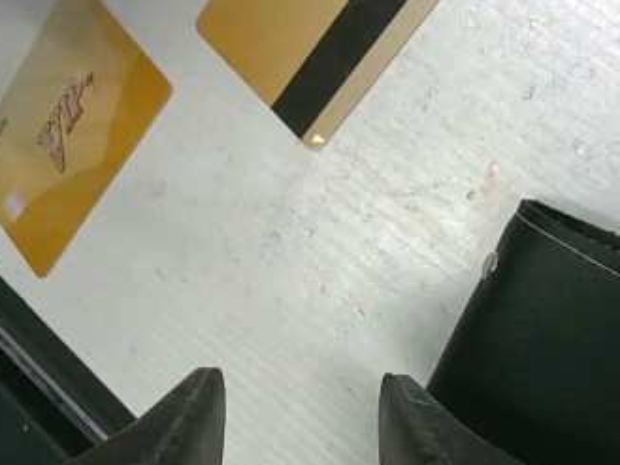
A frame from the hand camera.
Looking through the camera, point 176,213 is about 0.222 m away.
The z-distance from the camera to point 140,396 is 0.234 m.
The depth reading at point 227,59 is 0.210 m.
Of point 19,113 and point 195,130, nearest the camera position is point 195,130.
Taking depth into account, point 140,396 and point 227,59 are 0.108 m apart.
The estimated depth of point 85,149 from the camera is 0.238 m.
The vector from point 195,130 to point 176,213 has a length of 0.025 m.
